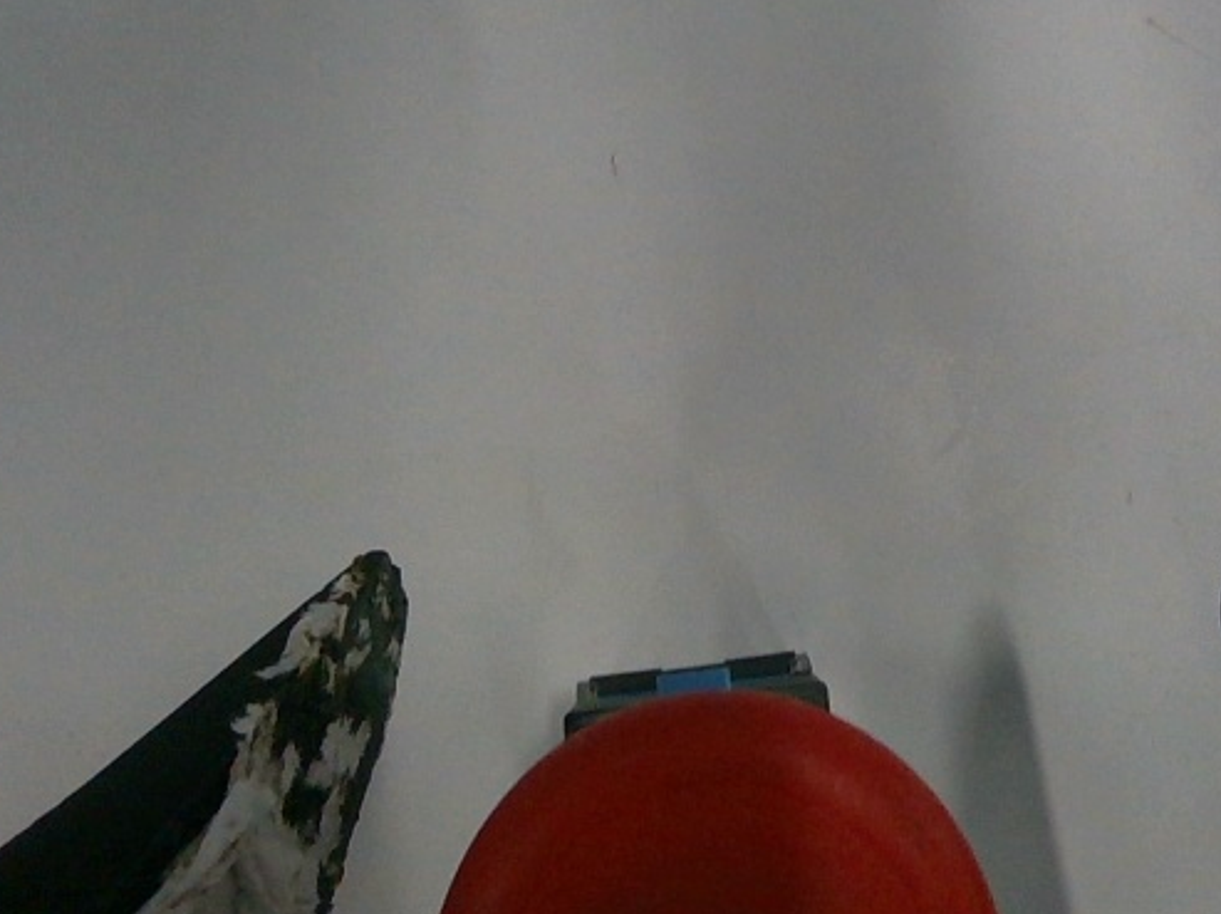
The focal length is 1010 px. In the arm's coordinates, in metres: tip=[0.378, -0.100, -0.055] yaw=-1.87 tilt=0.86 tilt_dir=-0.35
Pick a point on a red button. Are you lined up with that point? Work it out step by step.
Red button: at (721, 818)
Where the gripper would land if lowered straight down: (796, 605)
Gap right in the image ≈ -0.012 m
Gap up in the image ≈ -0.018 m
Image right, in the arm's axes = (cos(yaw), sin(yaw)) = (cos(-1.87), sin(-1.87)) = (-0.295, -0.956)
Image up, in the arm's axes = (-sin(yaw), cos(yaw)) = (0.956, -0.295)
Move = gap right × image right + gap up × image up = -0.012 × (-0.295, -0.956) + (-0.018) × (0.956, -0.295) = (-0.014, 0.017) m
Target = tip + move = (0.378, -0.100) + (-0.014, 0.017) = (0.364, -0.083) m
Distance to move = √((-0.014)² + 0.017²) = 0.022 m
Lined up (within 0.02 m)? 0.022 ≥ 0.02, so no
